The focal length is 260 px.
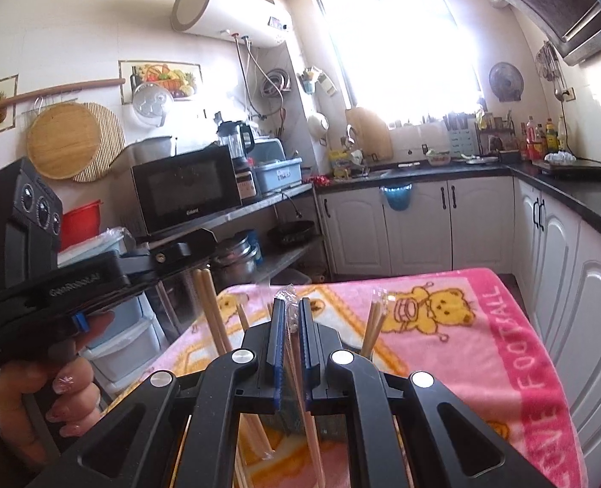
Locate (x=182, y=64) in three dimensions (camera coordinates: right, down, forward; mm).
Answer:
(-733, -1133, 1233)

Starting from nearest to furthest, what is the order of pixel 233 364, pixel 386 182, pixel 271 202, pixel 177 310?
pixel 233 364, pixel 177 310, pixel 271 202, pixel 386 182

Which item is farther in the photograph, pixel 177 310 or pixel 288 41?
pixel 288 41

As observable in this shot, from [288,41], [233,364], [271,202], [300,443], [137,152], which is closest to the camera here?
[233,364]

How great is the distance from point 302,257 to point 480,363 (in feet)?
5.184

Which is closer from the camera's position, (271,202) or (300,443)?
(300,443)

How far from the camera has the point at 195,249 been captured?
5.92 inches

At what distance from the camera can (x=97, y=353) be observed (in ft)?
2.061

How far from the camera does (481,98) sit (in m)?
1.376

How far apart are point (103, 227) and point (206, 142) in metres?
0.820

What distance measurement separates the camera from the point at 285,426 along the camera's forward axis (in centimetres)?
29.7

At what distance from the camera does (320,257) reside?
186.0 cm

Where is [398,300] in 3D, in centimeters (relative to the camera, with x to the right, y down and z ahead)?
(23.0, 13.1, 57.3)

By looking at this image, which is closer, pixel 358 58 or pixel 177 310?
pixel 177 310

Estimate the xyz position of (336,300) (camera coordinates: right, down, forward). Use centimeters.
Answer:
(9.2, 14.2, 64.5)

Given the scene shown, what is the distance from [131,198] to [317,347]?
0.985m

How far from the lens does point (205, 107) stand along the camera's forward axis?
1.421 m

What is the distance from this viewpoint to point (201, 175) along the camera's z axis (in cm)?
91.8

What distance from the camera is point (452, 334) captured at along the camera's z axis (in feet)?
1.344

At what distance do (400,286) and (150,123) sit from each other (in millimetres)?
1355

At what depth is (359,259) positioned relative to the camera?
176.4 centimetres

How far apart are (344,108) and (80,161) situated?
6.322ft

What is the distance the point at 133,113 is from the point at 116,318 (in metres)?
1.016
